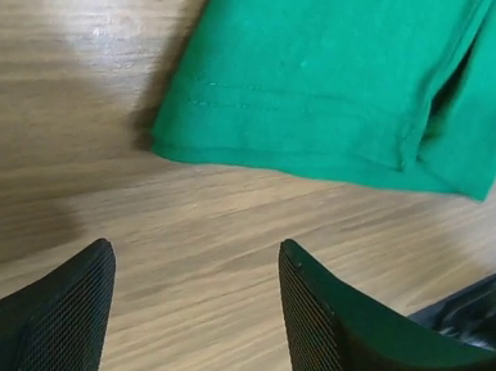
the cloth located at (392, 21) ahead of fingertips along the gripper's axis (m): 0.081
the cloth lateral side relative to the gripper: right
